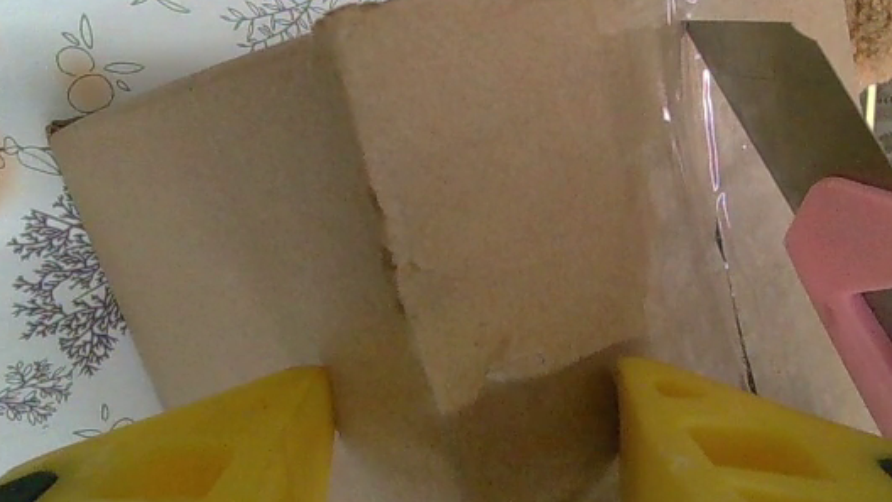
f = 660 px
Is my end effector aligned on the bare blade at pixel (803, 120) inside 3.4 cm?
No.
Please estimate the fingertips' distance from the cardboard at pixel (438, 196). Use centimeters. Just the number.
3.7
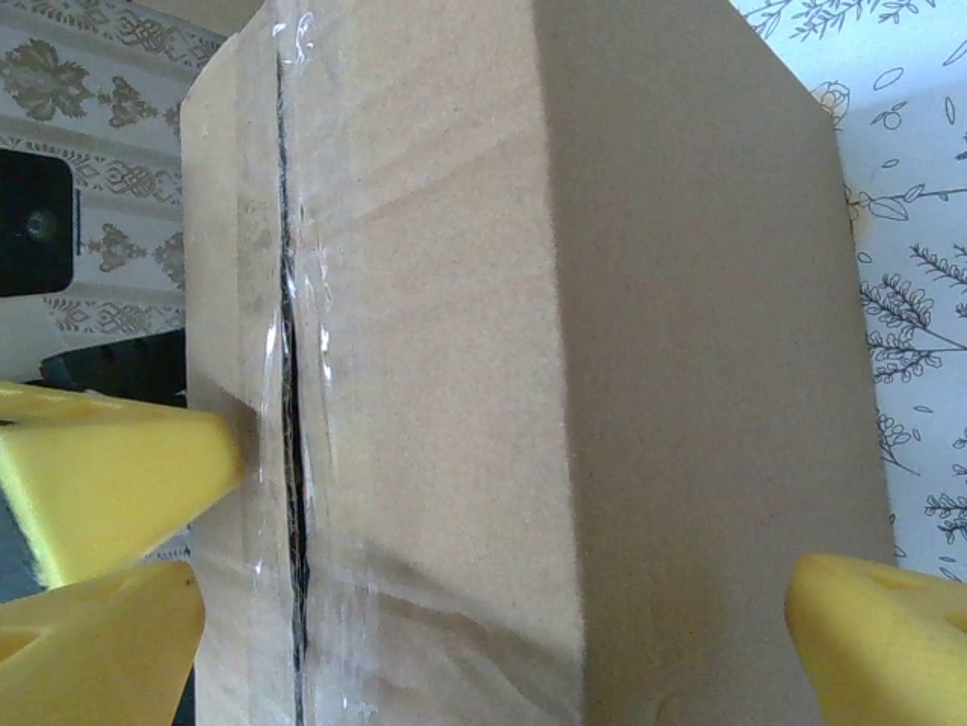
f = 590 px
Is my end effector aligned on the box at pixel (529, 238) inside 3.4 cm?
No.
